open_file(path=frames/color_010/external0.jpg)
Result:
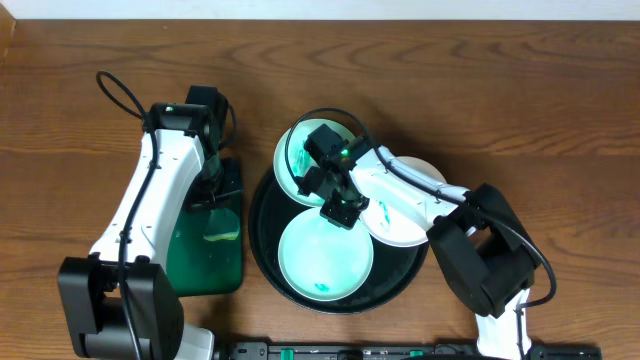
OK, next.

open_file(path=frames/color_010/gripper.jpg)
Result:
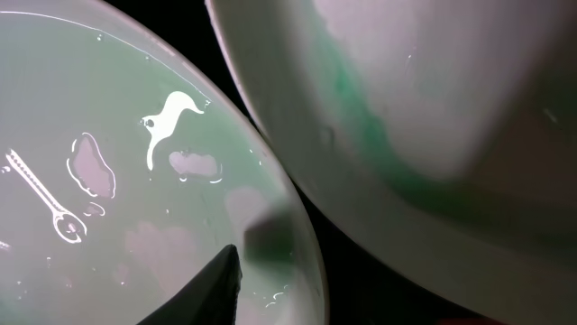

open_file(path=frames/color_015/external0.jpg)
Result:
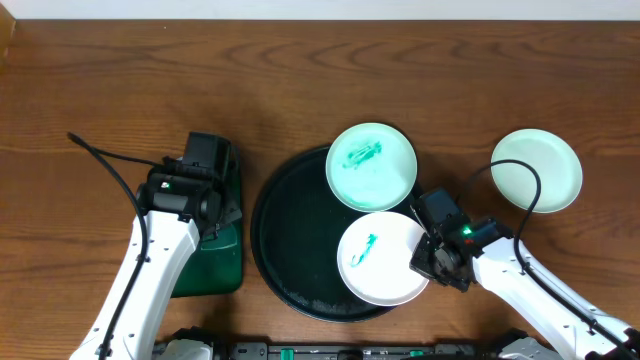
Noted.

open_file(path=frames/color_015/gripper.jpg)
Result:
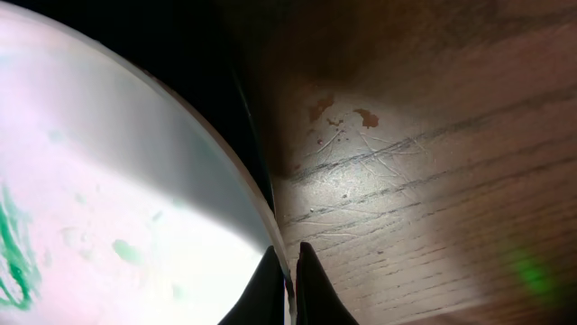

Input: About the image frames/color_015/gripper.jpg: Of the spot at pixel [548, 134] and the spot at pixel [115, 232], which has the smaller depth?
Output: the spot at pixel [548, 134]
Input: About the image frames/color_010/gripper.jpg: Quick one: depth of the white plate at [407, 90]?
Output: 7 cm
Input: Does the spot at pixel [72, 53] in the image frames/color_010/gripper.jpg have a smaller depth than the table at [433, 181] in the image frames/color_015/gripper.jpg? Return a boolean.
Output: true
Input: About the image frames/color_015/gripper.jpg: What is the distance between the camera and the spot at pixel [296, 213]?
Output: 12 cm
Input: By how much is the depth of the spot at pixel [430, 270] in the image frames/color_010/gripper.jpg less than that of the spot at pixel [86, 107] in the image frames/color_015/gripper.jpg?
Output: 2 cm
